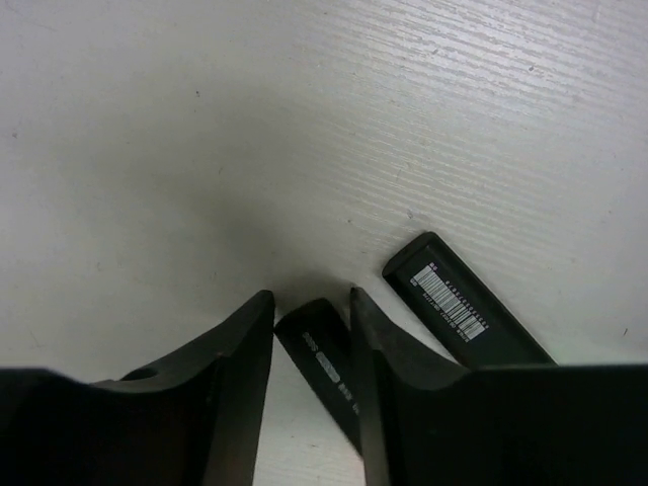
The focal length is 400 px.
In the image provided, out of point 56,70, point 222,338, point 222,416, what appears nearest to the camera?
point 222,416

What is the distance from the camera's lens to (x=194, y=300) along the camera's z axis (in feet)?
0.49

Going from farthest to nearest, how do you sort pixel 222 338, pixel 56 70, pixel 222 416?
pixel 56 70
pixel 222 338
pixel 222 416

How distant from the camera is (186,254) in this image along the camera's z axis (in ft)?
0.47

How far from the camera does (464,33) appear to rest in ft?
0.39

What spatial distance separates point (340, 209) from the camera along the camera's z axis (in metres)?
0.14

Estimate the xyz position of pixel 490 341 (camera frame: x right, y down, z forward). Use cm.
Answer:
(5.8, 3.4, 14.1)

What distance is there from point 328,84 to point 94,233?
0.10 metres

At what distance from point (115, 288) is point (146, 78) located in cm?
7.6

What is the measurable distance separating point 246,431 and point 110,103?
0.11 m

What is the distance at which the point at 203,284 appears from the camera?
0.15 metres

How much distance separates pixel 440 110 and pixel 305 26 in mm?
49

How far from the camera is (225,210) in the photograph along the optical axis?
13.9cm

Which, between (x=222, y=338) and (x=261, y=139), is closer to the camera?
(x=222, y=338)

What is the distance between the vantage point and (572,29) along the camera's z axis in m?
0.12

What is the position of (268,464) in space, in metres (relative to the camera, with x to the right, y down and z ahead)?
(-0.026, 0.098, 0.179)

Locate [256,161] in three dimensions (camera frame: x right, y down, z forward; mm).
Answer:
(-23, -28, 133)

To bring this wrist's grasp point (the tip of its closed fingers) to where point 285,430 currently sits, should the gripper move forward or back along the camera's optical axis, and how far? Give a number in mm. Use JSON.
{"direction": "forward", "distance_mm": 23}

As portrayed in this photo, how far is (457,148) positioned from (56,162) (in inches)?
5.27

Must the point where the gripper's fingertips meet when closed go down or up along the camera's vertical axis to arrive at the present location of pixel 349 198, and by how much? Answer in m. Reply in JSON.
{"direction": "up", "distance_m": 0.035}

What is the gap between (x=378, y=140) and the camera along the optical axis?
0.13m

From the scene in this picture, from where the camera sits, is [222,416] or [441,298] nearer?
[222,416]

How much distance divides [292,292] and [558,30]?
0.12 meters

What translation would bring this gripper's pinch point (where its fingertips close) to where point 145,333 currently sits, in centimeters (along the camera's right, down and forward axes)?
(-6.6, 1.5, 0.7)

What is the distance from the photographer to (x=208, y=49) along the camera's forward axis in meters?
0.12

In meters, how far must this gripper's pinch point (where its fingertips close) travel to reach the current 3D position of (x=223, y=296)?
0.03
